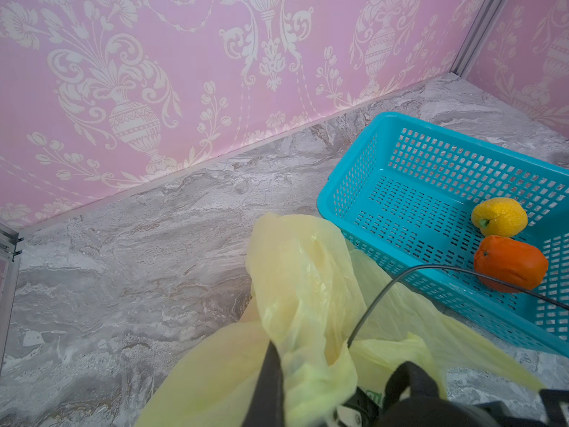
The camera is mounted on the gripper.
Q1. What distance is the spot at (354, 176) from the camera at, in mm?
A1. 413

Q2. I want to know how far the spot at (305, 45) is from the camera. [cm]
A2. 47.8

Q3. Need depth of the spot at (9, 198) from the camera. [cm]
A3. 44.1

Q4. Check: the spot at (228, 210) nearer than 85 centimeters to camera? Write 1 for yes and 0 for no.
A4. 1

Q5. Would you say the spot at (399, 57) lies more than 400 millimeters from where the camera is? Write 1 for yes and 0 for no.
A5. 1

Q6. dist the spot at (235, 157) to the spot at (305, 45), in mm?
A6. 259

